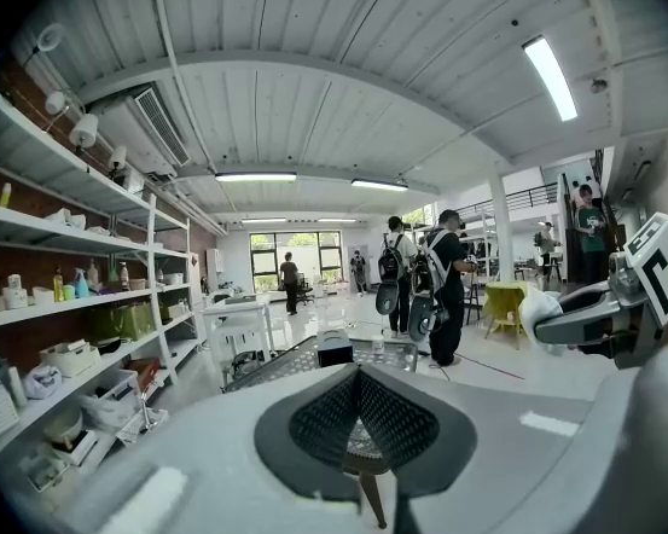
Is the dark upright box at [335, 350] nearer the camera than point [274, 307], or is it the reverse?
The dark upright box at [335, 350].
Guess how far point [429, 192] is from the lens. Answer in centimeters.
380.1 centimeters.
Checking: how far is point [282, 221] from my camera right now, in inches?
195.3 inches.
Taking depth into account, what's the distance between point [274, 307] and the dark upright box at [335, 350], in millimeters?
4831 millimeters.
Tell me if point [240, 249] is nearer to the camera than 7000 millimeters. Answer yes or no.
Yes.
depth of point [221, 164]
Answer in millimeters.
2501 millimeters.
